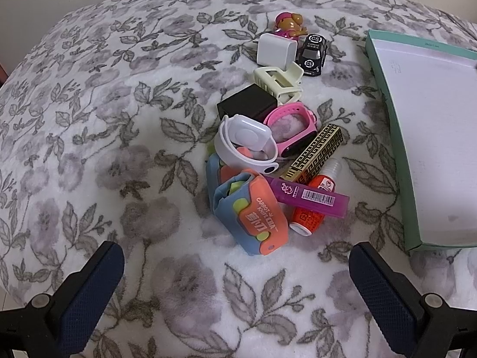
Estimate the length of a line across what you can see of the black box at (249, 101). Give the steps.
True size ~ 5.5 cm
Endpoints: (224, 99), (276, 105)
Size in pixels = sqrt((276 - 224)**2 + (105 - 99)**2) = 52 px
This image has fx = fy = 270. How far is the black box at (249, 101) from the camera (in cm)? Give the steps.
Depth = focal length * true size / size in pixels = 270 * 5.5 / 52 = 28.6 cm
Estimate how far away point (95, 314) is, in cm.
7.5
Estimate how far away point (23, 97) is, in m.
0.423
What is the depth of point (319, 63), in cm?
30.1
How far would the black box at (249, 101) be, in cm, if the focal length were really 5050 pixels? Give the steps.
Depth = focal length * true size / size in pixels = 5050 * 5.5 / 52 = 534.1 cm
